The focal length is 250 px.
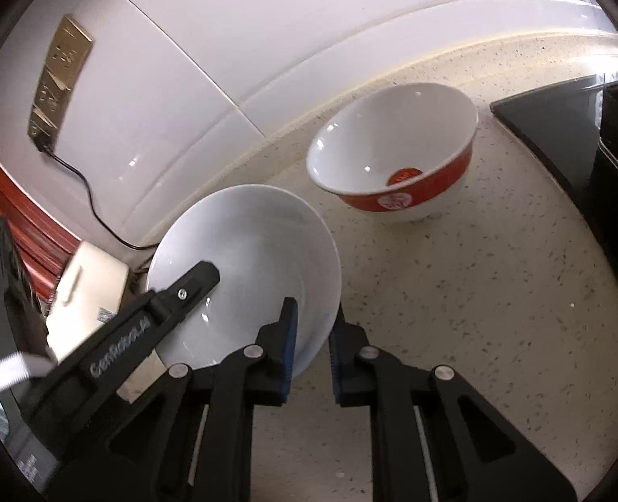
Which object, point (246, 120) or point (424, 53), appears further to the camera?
point (246, 120)

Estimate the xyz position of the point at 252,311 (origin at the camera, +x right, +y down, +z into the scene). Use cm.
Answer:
(-3.4, 3.6, 14.2)

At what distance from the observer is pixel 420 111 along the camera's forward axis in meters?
0.129

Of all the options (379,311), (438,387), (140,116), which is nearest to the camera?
(438,387)

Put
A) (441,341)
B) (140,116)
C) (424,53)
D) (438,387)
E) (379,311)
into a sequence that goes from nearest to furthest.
(438,387)
(441,341)
(379,311)
(424,53)
(140,116)

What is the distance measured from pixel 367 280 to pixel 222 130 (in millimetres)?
232

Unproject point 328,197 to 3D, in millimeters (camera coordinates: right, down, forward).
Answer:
(16, -46, 209)

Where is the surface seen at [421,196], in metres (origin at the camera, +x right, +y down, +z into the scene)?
(0.052, -0.025, 0.105)

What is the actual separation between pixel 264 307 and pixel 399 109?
0.153m

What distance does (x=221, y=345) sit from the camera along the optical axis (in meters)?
0.133

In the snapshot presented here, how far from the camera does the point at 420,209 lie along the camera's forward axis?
4.55 inches

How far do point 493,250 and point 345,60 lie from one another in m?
0.210

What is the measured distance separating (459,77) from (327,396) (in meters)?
0.304

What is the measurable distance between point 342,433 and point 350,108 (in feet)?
0.664

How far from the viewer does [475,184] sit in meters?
0.134

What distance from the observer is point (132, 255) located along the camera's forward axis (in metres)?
0.439

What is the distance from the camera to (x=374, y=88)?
0.202m

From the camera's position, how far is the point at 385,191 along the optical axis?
10.2 cm

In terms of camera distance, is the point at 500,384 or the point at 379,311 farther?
the point at 379,311

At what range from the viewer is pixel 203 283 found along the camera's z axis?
13.1 centimetres

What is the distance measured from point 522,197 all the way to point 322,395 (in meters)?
0.172

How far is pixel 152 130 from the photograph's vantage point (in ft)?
0.785

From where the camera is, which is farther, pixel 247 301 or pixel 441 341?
pixel 247 301
